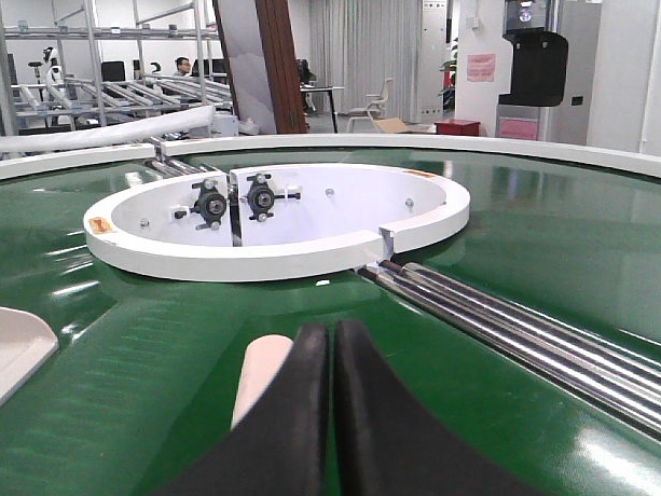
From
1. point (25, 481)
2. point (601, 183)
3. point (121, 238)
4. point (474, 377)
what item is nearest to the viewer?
point (25, 481)

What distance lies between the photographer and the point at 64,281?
2.219 feet

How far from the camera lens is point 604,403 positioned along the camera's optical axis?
42.1 cm

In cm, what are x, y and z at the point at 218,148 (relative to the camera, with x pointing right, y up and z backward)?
(-34.8, 31.1, -164.2)

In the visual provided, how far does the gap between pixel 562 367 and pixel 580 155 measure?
3.376ft

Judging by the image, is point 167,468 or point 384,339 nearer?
point 167,468

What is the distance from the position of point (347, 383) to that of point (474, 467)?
0.029 m

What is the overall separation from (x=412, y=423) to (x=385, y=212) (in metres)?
1.074

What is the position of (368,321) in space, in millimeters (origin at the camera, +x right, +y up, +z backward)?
(40, -77, -561)

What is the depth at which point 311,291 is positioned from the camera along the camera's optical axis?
63.6 centimetres

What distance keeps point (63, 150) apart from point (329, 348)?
182.3cm

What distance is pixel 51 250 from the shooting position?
0.793 metres

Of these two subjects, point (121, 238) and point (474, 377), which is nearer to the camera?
point (474, 377)

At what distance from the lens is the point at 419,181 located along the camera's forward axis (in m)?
1.059

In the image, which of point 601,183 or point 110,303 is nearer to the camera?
point 110,303

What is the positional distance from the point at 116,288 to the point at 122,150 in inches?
38.08

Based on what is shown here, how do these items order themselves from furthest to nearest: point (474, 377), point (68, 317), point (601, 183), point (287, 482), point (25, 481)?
point (601, 183)
point (68, 317)
point (474, 377)
point (25, 481)
point (287, 482)

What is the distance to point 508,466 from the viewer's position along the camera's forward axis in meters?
0.363

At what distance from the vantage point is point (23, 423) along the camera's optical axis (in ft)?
1.359

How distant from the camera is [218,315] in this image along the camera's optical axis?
580 millimetres

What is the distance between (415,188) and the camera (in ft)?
3.496

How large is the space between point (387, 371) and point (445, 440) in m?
0.020

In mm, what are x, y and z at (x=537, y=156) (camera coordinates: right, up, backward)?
(558, 247, -1437)
